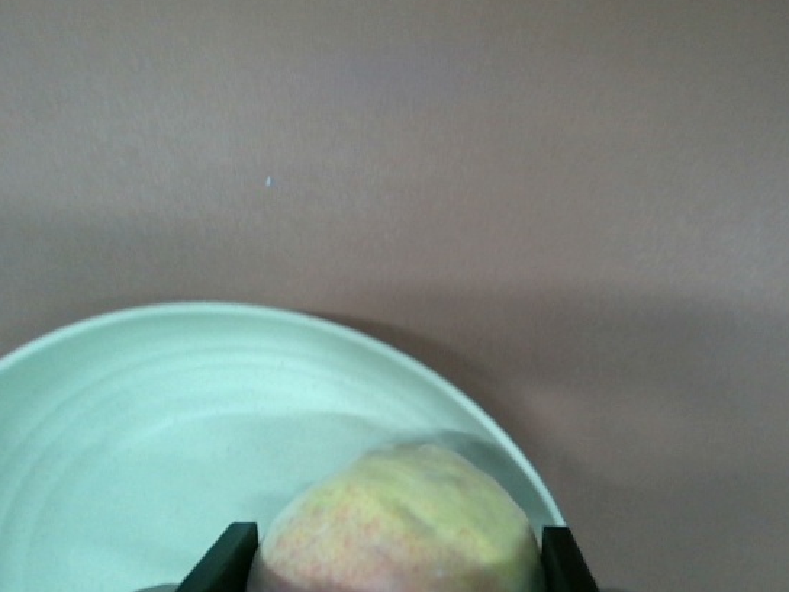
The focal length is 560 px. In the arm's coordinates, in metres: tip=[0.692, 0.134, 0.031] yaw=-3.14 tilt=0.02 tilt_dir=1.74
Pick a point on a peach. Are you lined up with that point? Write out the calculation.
Peach: pixel (398, 576)
Spot straight below the gripper: (404, 544)
Error right in the image ≈ 0.001 m
Error up in the image ≈ 0.017 m (measured in the arm's xy plane; from this camera angle, the point appears below the landing spot)
Image right, in the arm's axes = (cos(yaw), sin(yaw)) = (cos(-3.14), sin(-3.14)) = (-1.000, -0.002)
Image up, in the arm's axes = (-sin(yaw), cos(yaw)) = (0.002, -1.000)
Move = error right × image right + error up × image up = 0.001 × (-1.000, -0.002) + 0.017 × (0.002, -1.000) = (-0.001, -0.017) m
Goal = tip + move = (0.692, 0.134) + (-0.001, -0.017) = (0.691, 0.117) m
Length of the move = √((-0.001)² + (-0.017)²) = 0.017 m
Lined up (within 0.02 m)? 0.017 < 0.02, so yes
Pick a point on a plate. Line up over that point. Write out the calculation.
Plate: pixel (142, 428)
Spot straight below the gripper: (404, 544)
Error right in the image ≈ -0.087 m
Error up in the image ≈ 0.029 m
Image right, in the arm's axes = (cos(yaw), sin(yaw)) = (cos(-3.14), sin(-3.14)) = (-1.000, -0.002)
Image up, in the arm's axes = (-sin(yaw), cos(yaw)) = (0.002, -1.000)
Move = error right × image right + error up × image up = -0.087 × (-1.000, -0.002) + 0.029 × (0.002, -1.000) = (0.087, -0.029) m
Goal = tip + move = (0.692, 0.134) + (0.087, -0.029) = (0.779, 0.105) m
Length of the move = √(0.087² + (-0.029)²) = 0.092 m
Lined up before the move (within 0.02 m)? 0.092 ≥ 0.02, so no
